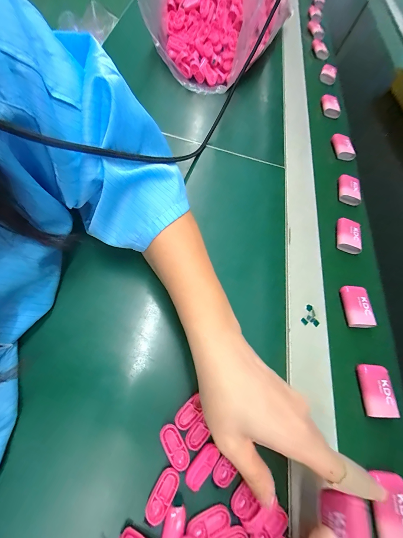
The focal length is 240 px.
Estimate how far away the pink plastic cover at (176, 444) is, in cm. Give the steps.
Opposite edges: (164, 425), (185, 470)
True size ≈ 4.1 cm
Apparent size = √((185 − 164)² + (470 − 425)²) = 50 px
Depth = focal length × true size ÷ apparent size = 240 × 4.1 ÷ 50 = 19.7 cm
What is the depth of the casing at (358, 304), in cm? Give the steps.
Opposite edges: (353, 286), (363, 328)
True size ≈ 5.4 cm
Apparent size = √((363 − 353)² + (328 − 286)²) = 43 px
Depth = focal length × true size ÷ apparent size = 240 × 5.4 ÷ 43 = 30.1 cm
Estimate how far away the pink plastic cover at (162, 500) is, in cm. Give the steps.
Opposite edges: (174, 469), (148, 524)
True size ≈ 4.7 cm
Apparent size = √((174 − 148)² + (524 − 469)²) = 61 px
Depth = focal length × true size ÷ apparent size = 240 × 4.7 ÷ 61 = 18.5 cm
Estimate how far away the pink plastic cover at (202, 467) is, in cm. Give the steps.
Opposite edges: (216, 447), (187, 486)
True size ≈ 4.0 cm
Apparent size = √((216 − 187)² + (486 − 447)²) = 49 px
Depth = focal length × true size ÷ apparent size = 240 × 4.0 ÷ 49 = 19.6 cm
